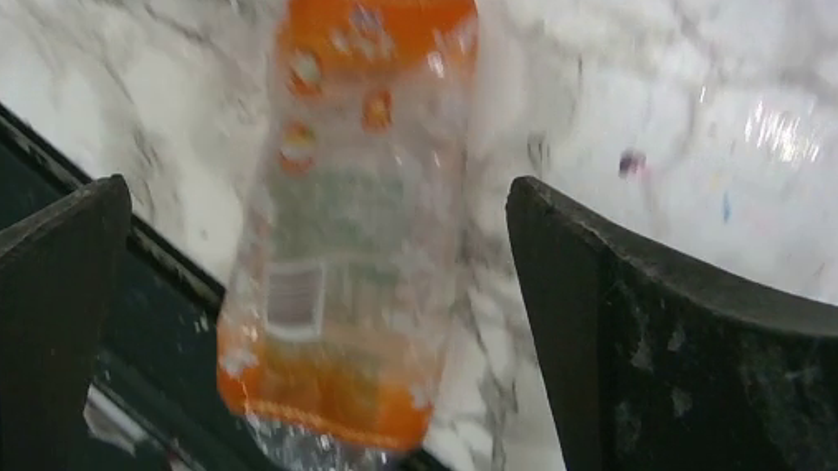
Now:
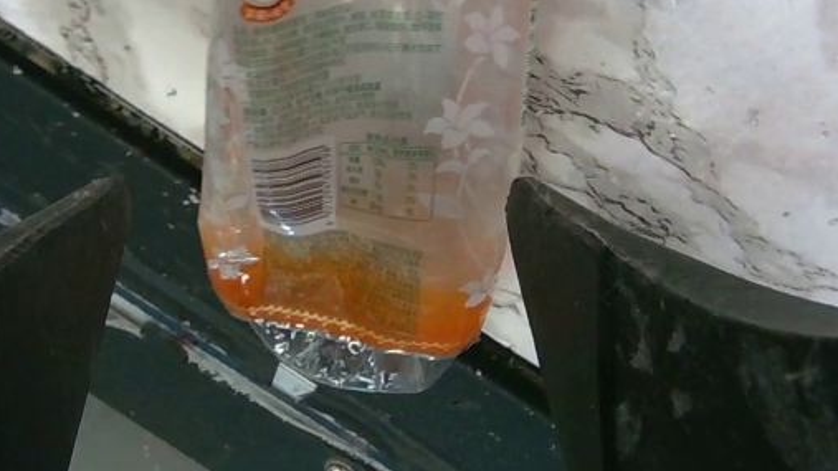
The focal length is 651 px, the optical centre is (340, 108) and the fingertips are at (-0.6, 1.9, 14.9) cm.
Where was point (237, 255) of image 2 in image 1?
[242, 354]
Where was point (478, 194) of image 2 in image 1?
[424, 315]
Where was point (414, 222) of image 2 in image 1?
[377, 334]
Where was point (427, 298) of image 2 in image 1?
[383, 398]
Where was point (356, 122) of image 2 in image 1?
[343, 251]
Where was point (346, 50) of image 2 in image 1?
[341, 198]
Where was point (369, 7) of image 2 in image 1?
[358, 172]
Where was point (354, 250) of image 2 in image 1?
[331, 356]
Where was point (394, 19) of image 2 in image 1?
[373, 181]
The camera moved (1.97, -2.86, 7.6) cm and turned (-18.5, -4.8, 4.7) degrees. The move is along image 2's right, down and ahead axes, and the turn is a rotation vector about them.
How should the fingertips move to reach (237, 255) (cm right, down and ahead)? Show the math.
Same point in image 1: (242, 354)
Lens distortion: small
Corrected for the turn = (242, 354) rotated by (18.5, 4.8, -4.7) degrees = (313, 137)
Parallax in y = 137 - 255 = -118 px
Pixels from centre = 137 - 108 = 29 px
Depth = (focal length * move down - pixels from centre * move ahead) / parallax = (651 * (-2.86) - 29 * 7.6) / (-118) = (-1861.86 - 220.4) / (-118) = -2082.26 / (-118) = 17.6 cm
Right of the camera = (x - centre x) * depth / focal length = (237 - 340) * 17.6 / 651 = -2.8 cm
Down from the camera = (y - centre y) * depth / focal length = (255 - 108) * 17.6 / 651 = 4.0 cm
From the fingertips = (right, down, depth) - fingertips = (-2.8, 4.0, 17.6) - (-0.6, 1.9, 14.9) = (-2.2, 2.1, 2.7) cm
Between the fingers? no
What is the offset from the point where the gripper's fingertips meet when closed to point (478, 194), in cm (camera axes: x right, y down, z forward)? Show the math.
Same point in image 1: (424, 315)
Lens distortion: small
Corrected for the turn = (424, 315) rotated by (18.5, 4.8, -4.7) degrees = (483, 90)
Parallax in y = 90 - 194 = -104 px
Pixels from centre = 90 - 108 = -18 px
Depth = (focal length * move down - pixels from centre * move ahead) / parallax = (651 * (-2.86) - (-18) * 7.6) / (-104) = (-1861.86 - (-136.8)) / (-104) = -1725.06 / (-104) = 16.6 cm
Right of the camera = (x - centre x) * depth / focal length = (478 - 340) * 16.6 / 651 = 3.5 cm
Down from the camera = (y - centre y) * depth / focal length = (194 - 108) * 16.6 / 651 = 2.2 cm
From the fingertips = (right, down, depth) - fingertips = (3.5, 2.2, 16.6) - (-0.6, 1.9, 14.9) = (4.1, 0.3, 1.7) cm
Between the fingers? maybe
